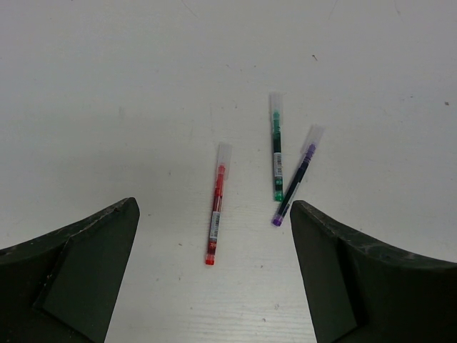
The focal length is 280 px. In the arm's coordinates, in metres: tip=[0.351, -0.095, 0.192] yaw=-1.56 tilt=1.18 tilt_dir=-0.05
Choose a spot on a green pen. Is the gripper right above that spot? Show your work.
Green pen: pixel (275, 96)
Going straight down, the gripper lands at: (194, 233)
Offset right in the picture ≈ 0.099 m
Offset up in the picture ≈ 0.178 m
Picture right, in the arm's axes = (cos(yaw), sin(yaw)) = (cos(-1.56), sin(-1.56)) = (0.011, -1.000)
Picture up, in the arm's axes = (-sin(yaw), cos(yaw)) = (1.000, 0.011)
Move = offset right · picture right + offset up · picture up = 0.099 · (0.011, -1.000) + 0.178 · (1.000, 0.011) = (0.179, -0.097) m
Goal = tip + move = (0.351, -0.095) + (0.179, -0.097) = (0.530, -0.192) m
Distance to move = √(0.179² + (-0.097)²) = 0.204 m
Lined up (within 0.02 m)? 0.204 ≥ 0.02, so no
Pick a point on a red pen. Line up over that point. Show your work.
Red pen: pixel (224, 153)
Going straight down, the gripper lands at: (194, 233)
Offset right in the picture ≈ 0.033 m
Offset up in the picture ≈ 0.097 m
Picture right, in the arm's axes = (cos(yaw), sin(yaw)) = (cos(-1.56), sin(-1.56)) = (0.011, -1.000)
Picture up, in the arm's axes = (-sin(yaw), cos(yaw)) = (1.000, 0.011)
Move = offset right · picture right + offset up · picture up = 0.033 · (0.011, -1.000) + 0.097 · (1.000, 0.011) = (0.097, -0.032) m
Goal = tip + move = (0.351, -0.095) + (0.097, -0.032) = (0.448, -0.127) m
Distance to move = √(0.097² + (-0.032)²) = 0.102 m
Lined up before the move (within 0.02 m)? 0.102 ≥ 0.02, so no
